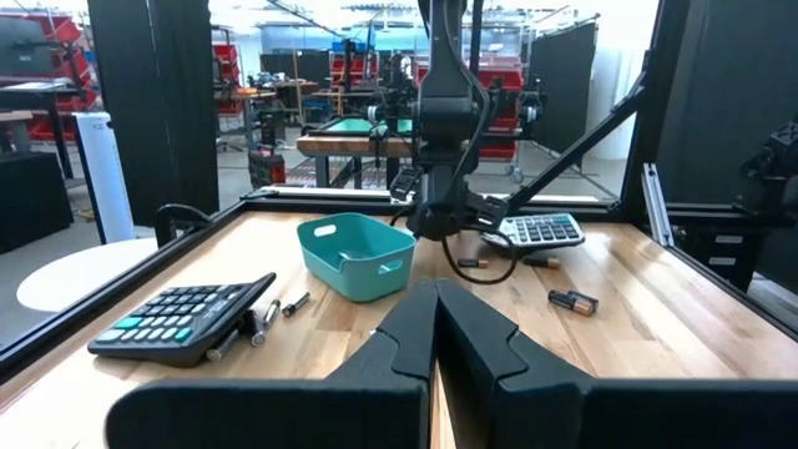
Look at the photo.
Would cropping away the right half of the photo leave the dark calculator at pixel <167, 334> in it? yes
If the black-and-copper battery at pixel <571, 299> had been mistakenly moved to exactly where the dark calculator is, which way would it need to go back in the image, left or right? right
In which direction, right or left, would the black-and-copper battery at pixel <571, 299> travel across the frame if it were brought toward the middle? left
